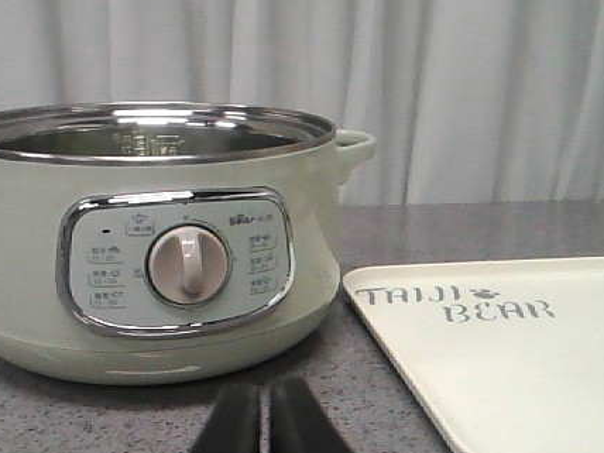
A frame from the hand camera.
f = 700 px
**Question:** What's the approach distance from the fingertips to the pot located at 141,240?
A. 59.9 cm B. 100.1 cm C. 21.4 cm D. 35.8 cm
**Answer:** C

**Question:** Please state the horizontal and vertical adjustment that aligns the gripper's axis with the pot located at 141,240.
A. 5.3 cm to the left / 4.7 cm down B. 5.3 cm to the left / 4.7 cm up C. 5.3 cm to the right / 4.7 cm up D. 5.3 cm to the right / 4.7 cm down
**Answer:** A

